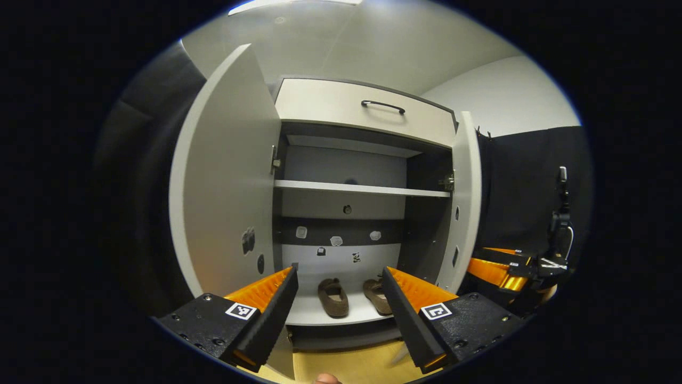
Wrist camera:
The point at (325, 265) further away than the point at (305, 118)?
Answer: Yes
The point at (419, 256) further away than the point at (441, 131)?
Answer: Yes
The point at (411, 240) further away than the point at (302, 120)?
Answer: Yes
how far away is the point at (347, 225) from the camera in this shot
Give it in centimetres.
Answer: About 63.2 centimetres
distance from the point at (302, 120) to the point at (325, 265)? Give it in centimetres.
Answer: About 57.5 centimetres
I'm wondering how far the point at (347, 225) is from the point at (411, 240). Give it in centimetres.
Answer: About 26.4 centimetres
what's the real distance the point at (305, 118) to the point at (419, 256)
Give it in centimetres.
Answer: About 61.5 centimetres
